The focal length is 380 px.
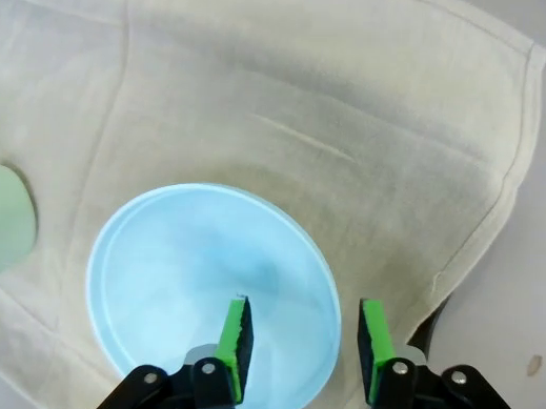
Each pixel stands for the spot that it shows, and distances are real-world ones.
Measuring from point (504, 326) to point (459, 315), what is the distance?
1.21 inches

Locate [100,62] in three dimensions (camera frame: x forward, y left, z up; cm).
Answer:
(19.8, 10.2, 8.3)

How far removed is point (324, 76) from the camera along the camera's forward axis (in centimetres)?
17.1

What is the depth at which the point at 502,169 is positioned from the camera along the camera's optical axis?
16.8cm

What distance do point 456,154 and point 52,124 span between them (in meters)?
0.234

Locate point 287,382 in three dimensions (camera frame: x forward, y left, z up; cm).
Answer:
(16.4, -0.6, -8.2)

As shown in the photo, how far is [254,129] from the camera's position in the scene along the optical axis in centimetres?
18.9

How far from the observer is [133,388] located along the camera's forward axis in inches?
3.73

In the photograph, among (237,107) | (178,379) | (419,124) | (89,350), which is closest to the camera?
(178,379)

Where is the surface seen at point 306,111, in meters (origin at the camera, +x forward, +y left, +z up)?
(0.180, -0.016, 0.045)

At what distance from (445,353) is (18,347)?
1.030 ft

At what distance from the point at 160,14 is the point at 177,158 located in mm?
81

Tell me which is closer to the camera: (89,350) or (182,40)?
(182,40)

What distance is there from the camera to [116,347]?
0.576ft

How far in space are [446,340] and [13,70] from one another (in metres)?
0.329

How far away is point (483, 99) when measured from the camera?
166mm

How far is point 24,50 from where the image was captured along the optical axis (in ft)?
0.687

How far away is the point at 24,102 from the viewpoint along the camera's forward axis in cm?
21.4

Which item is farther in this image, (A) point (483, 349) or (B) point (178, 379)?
(A) point (483, 349)

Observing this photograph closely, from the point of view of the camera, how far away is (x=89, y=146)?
0.207 metres

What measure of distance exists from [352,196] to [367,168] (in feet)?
0.050

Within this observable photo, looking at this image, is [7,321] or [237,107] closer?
[237,107]

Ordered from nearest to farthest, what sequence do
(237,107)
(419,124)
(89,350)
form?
1. (419,124)
2. (237,107)
3. (89,350)
